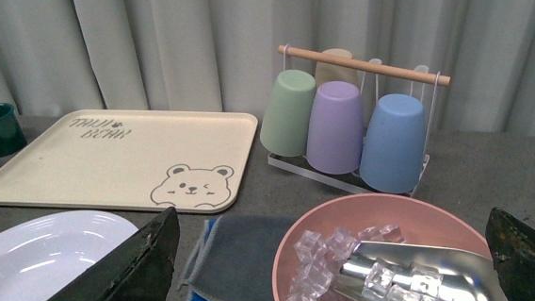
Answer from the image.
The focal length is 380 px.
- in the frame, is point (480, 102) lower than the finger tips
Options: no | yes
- no
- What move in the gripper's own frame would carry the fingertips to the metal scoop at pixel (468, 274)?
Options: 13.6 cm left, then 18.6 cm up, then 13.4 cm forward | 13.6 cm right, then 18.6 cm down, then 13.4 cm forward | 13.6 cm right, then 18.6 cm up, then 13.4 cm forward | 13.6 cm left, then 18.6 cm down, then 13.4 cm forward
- 13.6 cm right, then 18.6 cm down, then 13.4 cm forward
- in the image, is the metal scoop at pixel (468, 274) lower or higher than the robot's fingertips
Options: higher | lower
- lower
